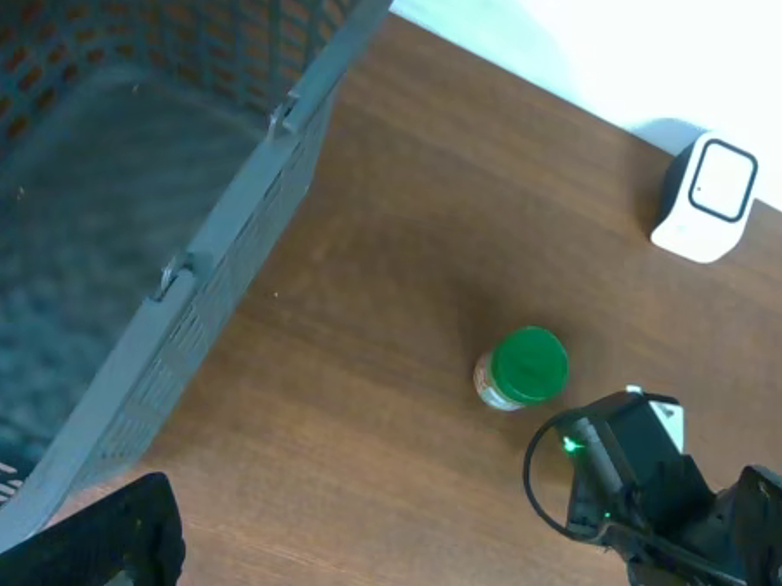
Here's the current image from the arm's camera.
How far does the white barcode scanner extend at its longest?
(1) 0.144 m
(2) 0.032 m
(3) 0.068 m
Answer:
1
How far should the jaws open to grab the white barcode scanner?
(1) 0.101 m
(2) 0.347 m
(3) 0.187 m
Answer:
1
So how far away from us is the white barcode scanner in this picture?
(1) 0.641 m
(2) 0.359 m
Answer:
1
